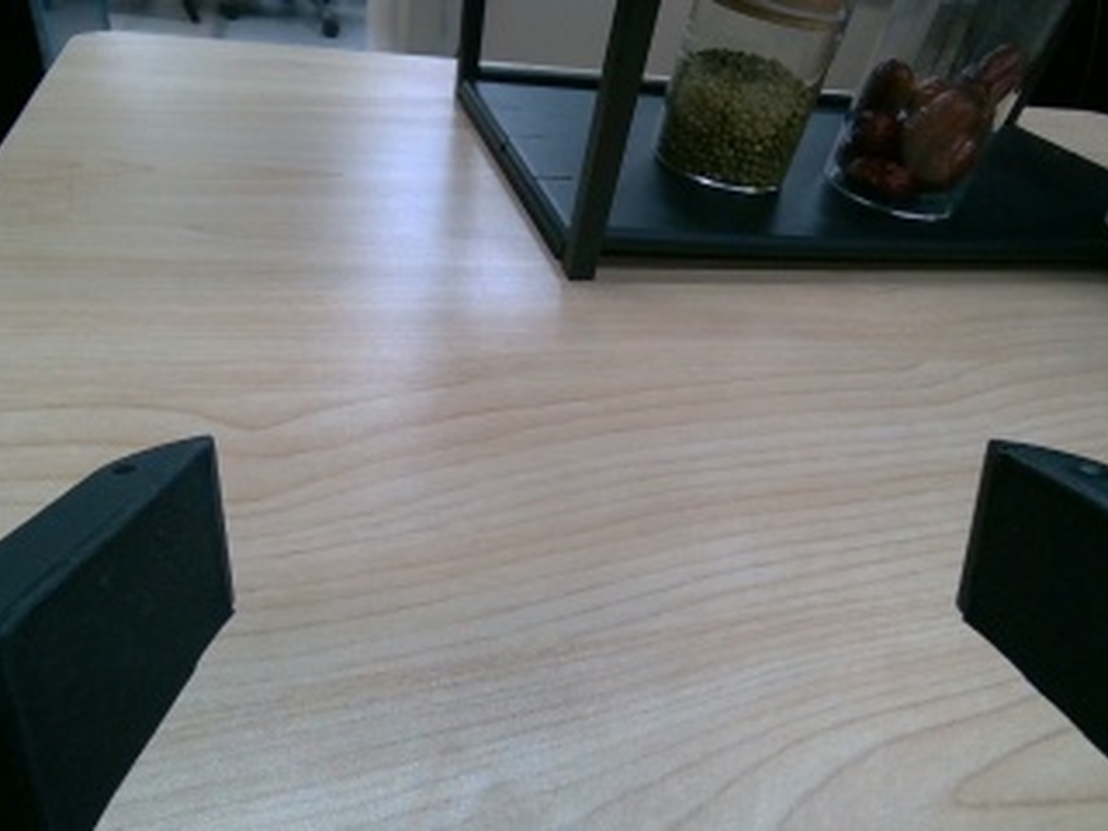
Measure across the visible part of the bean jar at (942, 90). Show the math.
Physical span ≈ 6.5 cm
Endpoints: (873, 56), (1006, 123)
Span in pixels = √((1006 - 873)² + (123 - 56)²) = 149 px
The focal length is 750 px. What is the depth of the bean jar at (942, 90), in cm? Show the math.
Depth = focal length × physical span / span in pixels = 750 × 6.5 / 149 = 32.7 cm
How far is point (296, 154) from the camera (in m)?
0.321
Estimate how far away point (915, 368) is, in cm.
25.8
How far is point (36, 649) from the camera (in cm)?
5.7
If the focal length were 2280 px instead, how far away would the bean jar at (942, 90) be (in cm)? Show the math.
Depth = focal length × physical span / span in pixels = 2280 × 6.5 / 149 = 99.5 cm
